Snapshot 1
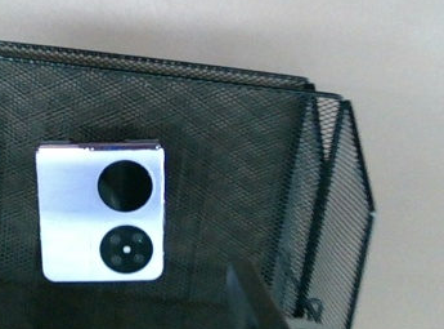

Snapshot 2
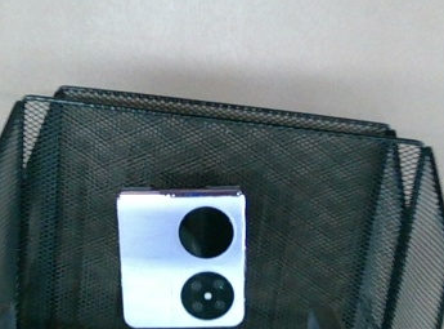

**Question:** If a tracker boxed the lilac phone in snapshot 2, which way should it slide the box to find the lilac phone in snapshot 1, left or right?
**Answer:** left

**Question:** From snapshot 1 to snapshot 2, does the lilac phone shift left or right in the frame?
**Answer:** right

